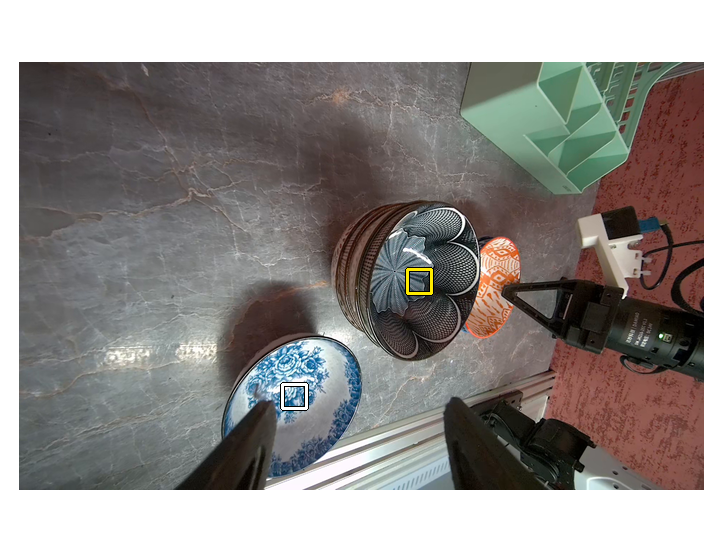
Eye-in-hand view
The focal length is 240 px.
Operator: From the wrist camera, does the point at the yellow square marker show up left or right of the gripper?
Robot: Right for the point at the yellow square marker.
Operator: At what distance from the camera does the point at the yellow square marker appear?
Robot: Around 23.1 cm.
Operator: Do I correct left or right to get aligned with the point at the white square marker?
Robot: Should be left.
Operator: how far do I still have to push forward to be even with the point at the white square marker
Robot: 10.4 cm more.
